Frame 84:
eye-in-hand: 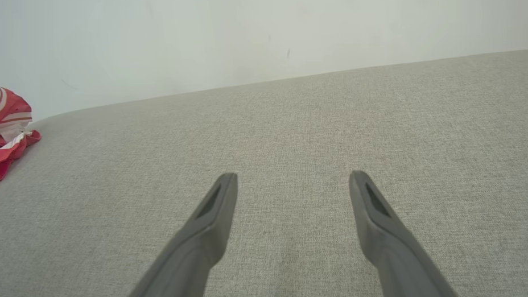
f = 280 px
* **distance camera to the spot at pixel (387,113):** 279 mm
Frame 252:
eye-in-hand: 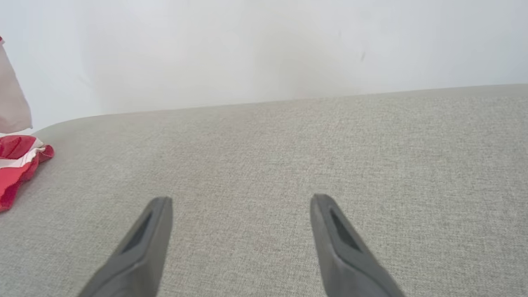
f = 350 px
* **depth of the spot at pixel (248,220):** 241 mm
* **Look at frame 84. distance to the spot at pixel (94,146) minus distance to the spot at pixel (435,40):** -141 mm
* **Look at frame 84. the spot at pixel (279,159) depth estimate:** 258 mm
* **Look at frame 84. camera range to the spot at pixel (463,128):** 231 mm
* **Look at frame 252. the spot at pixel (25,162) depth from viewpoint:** 390 mm
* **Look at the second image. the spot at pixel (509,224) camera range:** 192 mm
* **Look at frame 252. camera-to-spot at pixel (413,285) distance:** 173 mm
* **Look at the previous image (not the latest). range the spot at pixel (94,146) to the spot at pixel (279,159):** 262 mm
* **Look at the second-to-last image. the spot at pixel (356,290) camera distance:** 152 mm
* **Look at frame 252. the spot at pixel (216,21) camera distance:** 599 mm
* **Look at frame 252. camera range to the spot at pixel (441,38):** 507 mm
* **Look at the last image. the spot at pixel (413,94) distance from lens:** 388 mm
